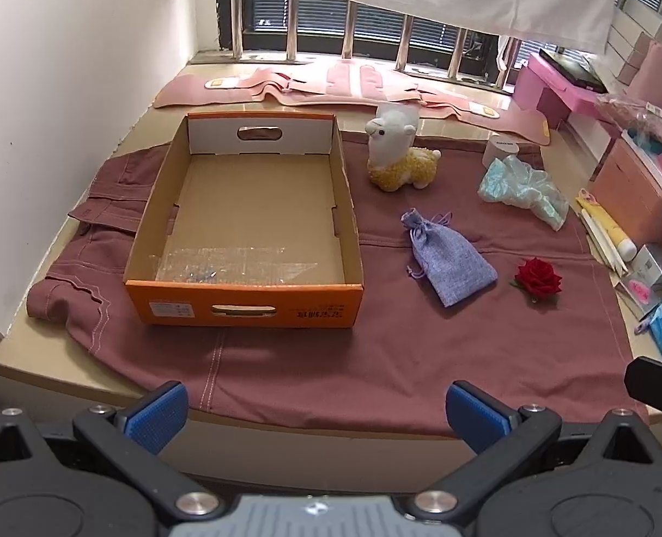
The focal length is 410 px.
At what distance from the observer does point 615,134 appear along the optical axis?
63.7 centimetres

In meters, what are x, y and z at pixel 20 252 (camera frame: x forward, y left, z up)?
(0.398, 0.384, 0.025)

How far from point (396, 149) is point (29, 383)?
55.0 cm

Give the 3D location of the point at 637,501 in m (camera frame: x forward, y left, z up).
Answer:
(0.046, -0.053, -0.039)

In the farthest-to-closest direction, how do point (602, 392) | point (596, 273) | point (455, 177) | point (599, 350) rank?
point (455, 177)
point (596, 273)
point (599, 350)
point (602, 392)

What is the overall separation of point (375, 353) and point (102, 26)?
62.6 cm

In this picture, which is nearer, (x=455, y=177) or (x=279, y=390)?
(x=279, y=390)

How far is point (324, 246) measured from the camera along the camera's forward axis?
495mm

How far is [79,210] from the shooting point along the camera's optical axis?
1.567ft

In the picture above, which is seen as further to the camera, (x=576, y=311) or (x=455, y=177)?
(x=455, y=177)

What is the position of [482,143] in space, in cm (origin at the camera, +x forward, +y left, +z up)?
(67.9, -27.4, 22.8)

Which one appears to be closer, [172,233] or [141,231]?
[141,231]

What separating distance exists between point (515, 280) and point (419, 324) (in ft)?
0.522

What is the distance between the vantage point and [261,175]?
0.573 meters

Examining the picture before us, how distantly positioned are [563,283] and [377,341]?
290 millimetres

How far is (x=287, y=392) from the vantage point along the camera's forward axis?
364mm

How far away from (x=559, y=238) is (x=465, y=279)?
0.228 m

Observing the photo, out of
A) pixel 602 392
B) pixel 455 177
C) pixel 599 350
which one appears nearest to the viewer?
pixel 602 392

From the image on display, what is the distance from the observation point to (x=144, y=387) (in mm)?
346

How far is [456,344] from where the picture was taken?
421 millimetres

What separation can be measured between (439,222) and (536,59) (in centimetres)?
60.8

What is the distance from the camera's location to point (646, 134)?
0.509m

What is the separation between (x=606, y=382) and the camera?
39.5 centimetres
